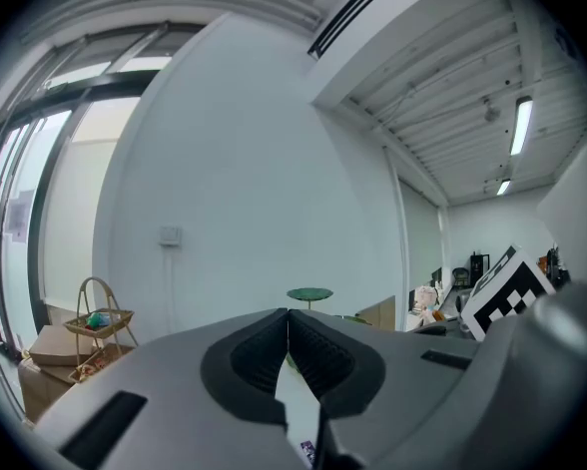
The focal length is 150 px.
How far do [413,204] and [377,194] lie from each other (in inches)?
67.09

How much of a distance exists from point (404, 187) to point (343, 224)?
6.807ft

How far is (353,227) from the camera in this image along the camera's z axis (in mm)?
1070

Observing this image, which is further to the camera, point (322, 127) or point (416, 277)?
point (416, 277)

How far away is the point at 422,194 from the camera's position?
276.5 centimetres

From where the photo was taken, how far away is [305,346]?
0.261 ft

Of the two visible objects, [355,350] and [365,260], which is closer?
[355,350]

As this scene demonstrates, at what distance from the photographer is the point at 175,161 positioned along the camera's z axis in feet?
1.797

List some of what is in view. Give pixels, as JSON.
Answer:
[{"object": "candy", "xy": [309, 447]}]

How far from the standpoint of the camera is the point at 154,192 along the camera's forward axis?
49.7 cm

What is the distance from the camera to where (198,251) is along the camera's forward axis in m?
0.574

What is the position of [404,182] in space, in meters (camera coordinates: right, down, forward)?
(1.970, -0.931, 2.263)

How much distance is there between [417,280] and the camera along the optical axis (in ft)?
6.795

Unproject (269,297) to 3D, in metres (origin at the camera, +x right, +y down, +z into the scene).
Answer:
(-0.118, 0.308, 0.699)

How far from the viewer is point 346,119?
4.161 feet

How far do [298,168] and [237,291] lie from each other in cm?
77.1

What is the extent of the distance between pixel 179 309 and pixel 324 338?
709 mm

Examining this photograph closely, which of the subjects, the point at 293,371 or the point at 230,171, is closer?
the point at 293,371
